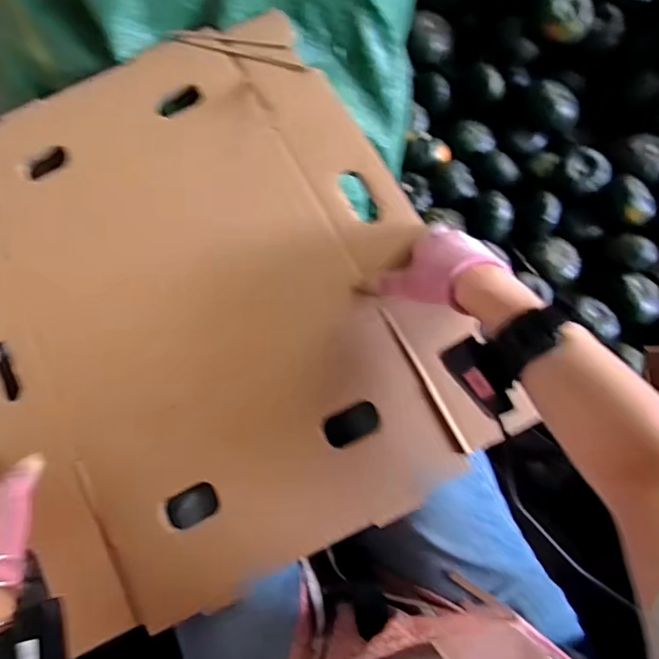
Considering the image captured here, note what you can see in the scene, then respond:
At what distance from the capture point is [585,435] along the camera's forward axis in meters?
0.364

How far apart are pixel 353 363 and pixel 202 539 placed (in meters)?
0.221

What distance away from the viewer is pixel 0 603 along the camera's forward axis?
1.215 ft

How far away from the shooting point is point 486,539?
0.486m

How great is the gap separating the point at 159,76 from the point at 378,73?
28.8 cm

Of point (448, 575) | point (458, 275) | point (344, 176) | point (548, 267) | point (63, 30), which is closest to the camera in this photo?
point (458, 275)

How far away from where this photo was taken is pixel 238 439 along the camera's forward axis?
49.6 centimetres

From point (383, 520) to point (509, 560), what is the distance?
0.437ft

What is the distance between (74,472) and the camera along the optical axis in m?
0.472

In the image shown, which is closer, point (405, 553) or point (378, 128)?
point (405, 553)

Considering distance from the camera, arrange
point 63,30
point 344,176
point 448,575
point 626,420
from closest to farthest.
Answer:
point 626,420
point 448,575
point 344,176
point 63,30

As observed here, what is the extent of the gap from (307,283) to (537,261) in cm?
59.9

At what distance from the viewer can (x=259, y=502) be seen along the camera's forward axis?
48.1 centimetres

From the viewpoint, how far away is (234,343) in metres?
0.514

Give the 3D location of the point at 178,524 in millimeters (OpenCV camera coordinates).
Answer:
(-144, 187, 465)

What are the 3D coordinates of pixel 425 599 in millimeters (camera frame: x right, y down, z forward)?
(90, 258, 480)

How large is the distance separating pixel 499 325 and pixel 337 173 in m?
0.264

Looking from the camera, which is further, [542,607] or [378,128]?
[378,128]

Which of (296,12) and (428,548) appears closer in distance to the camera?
(428,548)

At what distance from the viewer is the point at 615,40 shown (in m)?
1.000

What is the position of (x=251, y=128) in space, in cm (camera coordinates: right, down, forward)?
(-9.0, -22.6, 58.9)

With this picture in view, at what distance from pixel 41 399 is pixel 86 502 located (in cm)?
11.8

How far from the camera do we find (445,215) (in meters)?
0.969
